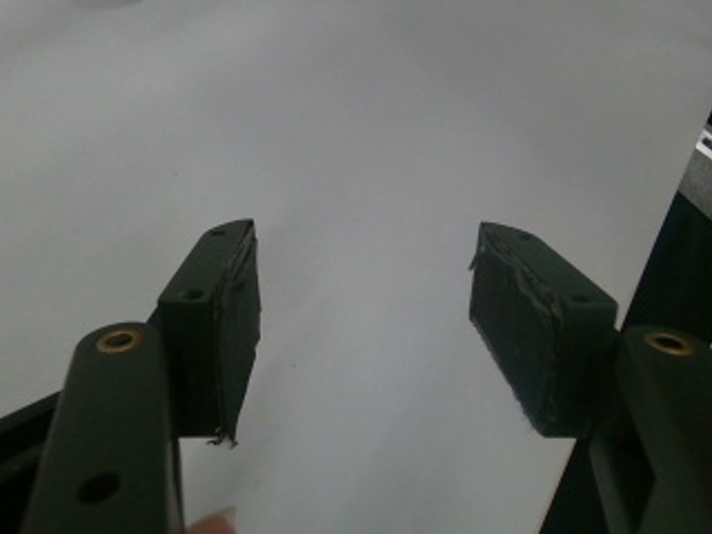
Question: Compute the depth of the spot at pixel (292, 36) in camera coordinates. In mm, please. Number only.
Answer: 234

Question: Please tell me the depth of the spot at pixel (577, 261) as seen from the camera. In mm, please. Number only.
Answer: 230

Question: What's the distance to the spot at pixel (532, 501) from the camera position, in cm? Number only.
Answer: 17.3

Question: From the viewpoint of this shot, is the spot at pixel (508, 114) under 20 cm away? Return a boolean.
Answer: False

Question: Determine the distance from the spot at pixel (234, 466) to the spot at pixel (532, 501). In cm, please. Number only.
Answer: 10.6

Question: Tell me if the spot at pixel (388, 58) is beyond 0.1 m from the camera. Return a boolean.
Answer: True

